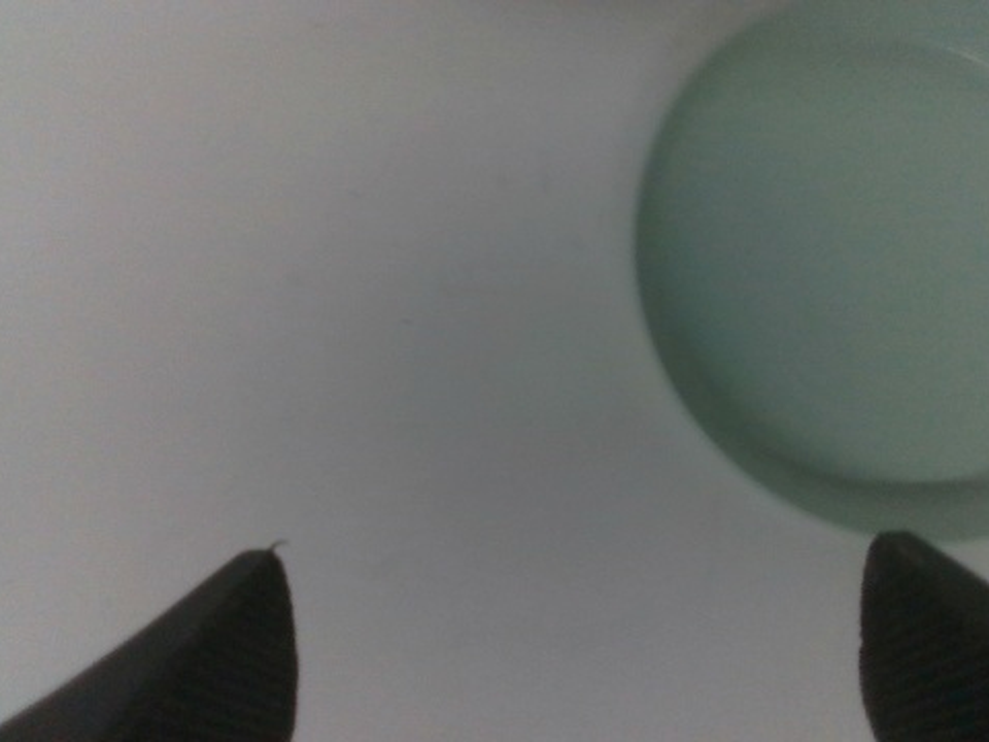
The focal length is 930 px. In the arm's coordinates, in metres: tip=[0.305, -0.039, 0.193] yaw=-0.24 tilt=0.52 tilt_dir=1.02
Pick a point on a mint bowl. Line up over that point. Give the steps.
Mint bowl: pixel (907, 260)
Going straight down, the gripper lands at: (474, 546)
Error right in the picture ≈ 0.143 m
Error up in the picture ≈ 0.088 m
Picture right, in the arm's axes = (cos(yaw), sin(yaw)) = (cos(-0.24), sin(-0.24)) = (0.971, -0.238)
Picture up, in the arm's axes = (-sin(yaw), cos(yaw)) = (0.238, 0.971)
Move = error right · picture right + error up · picture up = 0.143 · (0.971, -0.238) + 0.088 · (0.238, 0.971) = (0.160, 0.051) m
New position = tip + move = (0.305, -0.039) + (0.160, 0.051) = (0.465, 0.012) m
Distance to move = √(0.160² + 0.051²) = 0.168 m
Lined up already (within 0.02 m)? 0.168 ≥ 0.02, so no
